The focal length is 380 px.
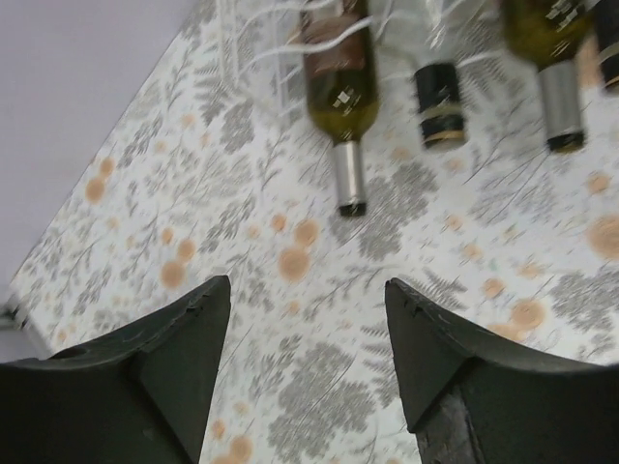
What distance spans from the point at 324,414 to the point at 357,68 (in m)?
0.37

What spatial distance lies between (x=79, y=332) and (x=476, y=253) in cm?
57.3

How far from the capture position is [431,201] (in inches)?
16.14

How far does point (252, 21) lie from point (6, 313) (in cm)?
63.9

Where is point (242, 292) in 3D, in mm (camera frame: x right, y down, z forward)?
(-87, 73, 482)

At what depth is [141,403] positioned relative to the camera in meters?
0.07

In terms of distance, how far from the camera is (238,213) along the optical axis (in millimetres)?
493

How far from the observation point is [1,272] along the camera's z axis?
61.1 centimetres

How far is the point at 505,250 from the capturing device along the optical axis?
1.250 feet

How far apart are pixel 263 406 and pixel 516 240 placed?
34.5 cm

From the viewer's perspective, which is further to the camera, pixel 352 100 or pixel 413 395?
pixel 352 100

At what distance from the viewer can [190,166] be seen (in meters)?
0.53

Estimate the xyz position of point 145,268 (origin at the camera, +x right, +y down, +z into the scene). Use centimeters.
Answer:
(-23.7, 4.7, 53.8)

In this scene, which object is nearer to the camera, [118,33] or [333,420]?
[333,420]

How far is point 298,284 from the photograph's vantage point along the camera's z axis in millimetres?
456

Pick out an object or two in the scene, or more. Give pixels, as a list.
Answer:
- rack (280, 48)

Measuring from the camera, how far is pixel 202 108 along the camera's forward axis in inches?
20.70

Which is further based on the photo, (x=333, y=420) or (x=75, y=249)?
(x=75, y=249)
